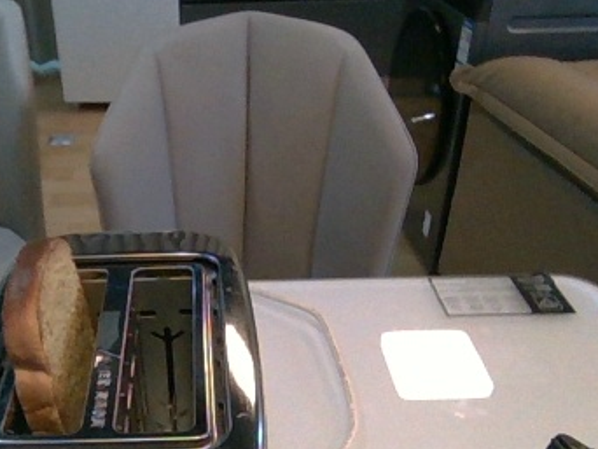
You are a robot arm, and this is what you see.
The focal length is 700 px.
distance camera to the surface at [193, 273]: 42.5 cm
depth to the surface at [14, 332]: 31.4 cm
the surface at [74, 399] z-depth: 35.2 cm
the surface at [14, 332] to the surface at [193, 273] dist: 13.3 cm
